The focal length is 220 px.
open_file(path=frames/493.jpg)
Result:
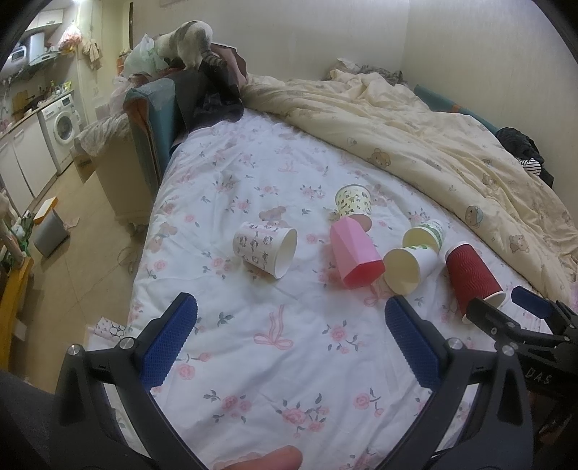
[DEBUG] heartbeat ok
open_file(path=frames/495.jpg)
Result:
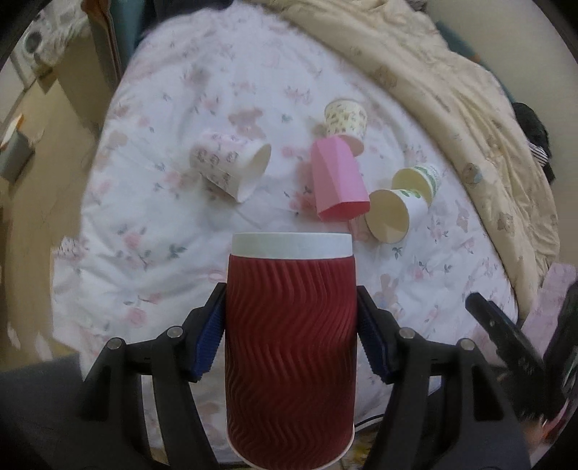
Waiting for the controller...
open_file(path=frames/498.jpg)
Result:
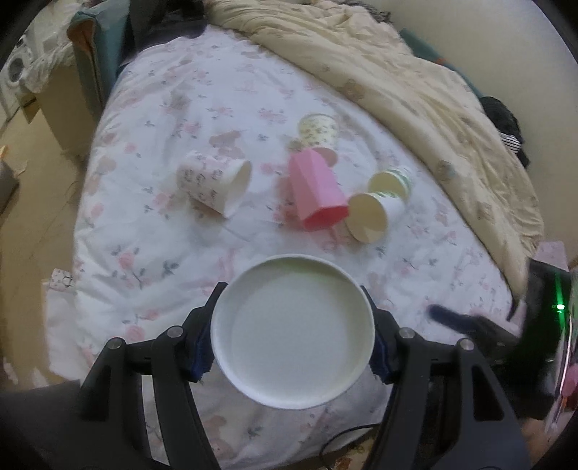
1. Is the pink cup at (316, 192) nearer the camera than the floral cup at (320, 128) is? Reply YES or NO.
YES
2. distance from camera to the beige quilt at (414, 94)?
51.2 cm
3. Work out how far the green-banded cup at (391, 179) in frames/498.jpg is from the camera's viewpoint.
31.2 cm
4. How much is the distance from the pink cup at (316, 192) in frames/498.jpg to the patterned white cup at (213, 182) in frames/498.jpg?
11.7 cm
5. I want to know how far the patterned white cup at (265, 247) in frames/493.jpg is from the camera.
27.9 cm
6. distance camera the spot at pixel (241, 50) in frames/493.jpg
112.2 cm
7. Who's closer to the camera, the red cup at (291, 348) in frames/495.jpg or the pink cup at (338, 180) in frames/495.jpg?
the red cup
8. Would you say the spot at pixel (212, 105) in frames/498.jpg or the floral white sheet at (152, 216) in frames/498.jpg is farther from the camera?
the spot at pixel (212, 105) in frames/498.jpg
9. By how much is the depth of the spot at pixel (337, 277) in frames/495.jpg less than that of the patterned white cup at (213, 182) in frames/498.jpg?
13.3 cm
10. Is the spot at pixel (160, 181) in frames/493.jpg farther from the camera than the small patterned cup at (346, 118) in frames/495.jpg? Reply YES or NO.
YES
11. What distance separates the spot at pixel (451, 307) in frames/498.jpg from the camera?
30.2 cm
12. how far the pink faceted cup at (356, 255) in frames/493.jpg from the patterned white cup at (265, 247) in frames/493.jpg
11.8 cm
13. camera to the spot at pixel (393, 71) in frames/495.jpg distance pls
36.2 cm
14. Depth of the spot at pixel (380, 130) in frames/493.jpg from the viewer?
56.6 cm
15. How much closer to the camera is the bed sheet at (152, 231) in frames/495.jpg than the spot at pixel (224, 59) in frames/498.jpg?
19.6 cm
